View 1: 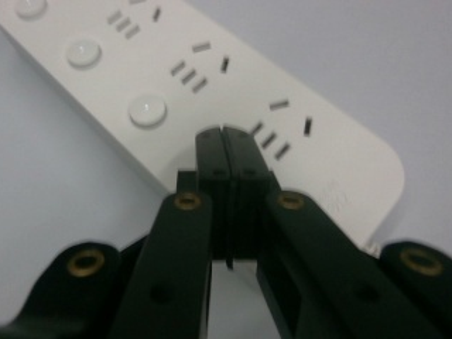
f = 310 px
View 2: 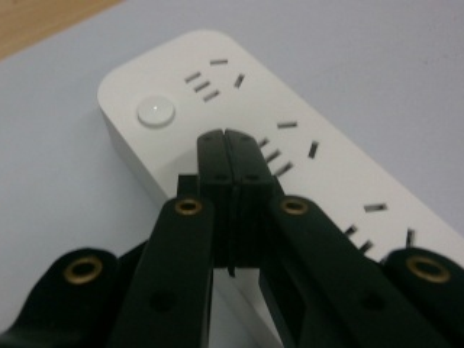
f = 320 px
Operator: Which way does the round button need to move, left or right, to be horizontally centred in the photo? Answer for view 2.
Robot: right
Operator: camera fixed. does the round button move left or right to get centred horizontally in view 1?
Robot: right
